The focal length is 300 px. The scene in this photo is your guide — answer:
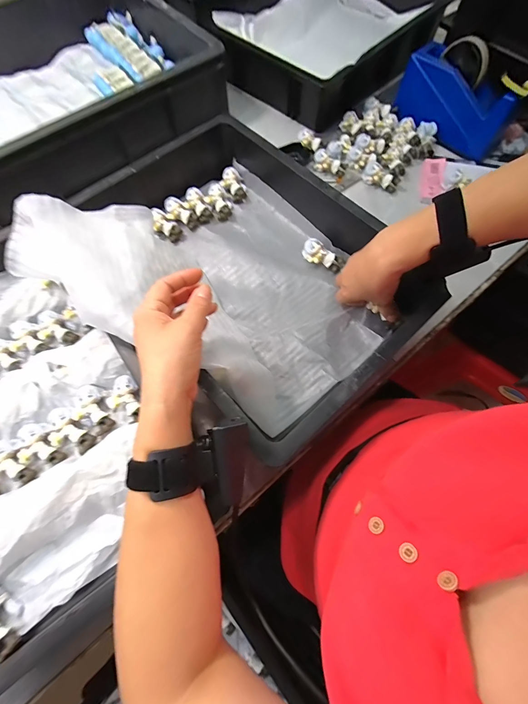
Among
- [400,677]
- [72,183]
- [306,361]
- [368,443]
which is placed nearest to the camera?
[400,677]

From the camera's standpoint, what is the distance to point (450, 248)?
0.293 metres

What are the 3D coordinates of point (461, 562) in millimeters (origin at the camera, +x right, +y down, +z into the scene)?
(118, 126, 179)

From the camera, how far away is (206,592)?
222 millimetres

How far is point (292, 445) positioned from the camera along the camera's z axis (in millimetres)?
289

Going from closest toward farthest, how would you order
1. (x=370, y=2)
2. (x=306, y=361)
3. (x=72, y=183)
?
(x=306, y=361) < (x=72, y=183) < (x=370, y=2)

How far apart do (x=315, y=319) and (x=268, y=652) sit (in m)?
0.540

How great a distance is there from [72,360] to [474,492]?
42.3cm

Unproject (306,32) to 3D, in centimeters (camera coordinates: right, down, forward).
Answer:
(9.4, -69.7, 65.5)

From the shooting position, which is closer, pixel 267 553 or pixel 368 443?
pixel 368 443

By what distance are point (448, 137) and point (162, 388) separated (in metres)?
0.622

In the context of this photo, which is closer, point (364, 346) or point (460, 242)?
point (460, 242)

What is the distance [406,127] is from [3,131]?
27.38 inches

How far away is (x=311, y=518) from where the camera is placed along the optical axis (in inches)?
14.26

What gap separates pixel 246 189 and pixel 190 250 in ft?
0.510

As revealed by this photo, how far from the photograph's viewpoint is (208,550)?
23.1 cm

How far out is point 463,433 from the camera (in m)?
0.211

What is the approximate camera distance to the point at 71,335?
15.79 inches

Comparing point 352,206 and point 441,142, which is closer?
point 352,206

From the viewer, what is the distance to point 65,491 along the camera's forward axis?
0.308 meters

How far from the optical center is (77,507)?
314 mm

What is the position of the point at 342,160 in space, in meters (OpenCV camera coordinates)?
(0.141, -0.344, 0.538)

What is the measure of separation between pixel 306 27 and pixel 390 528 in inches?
36.84
